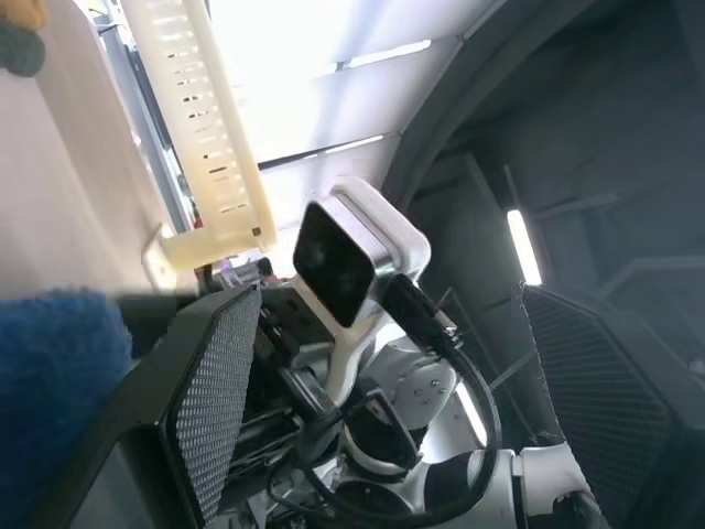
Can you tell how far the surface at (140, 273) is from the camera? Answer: It's about 36.2 cm away.
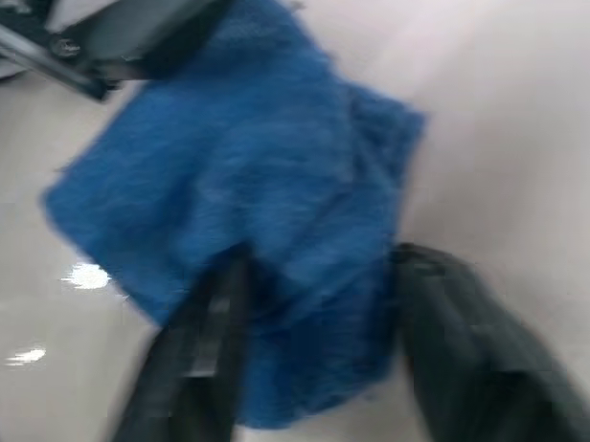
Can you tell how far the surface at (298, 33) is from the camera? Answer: It's about 9.3 cm away.
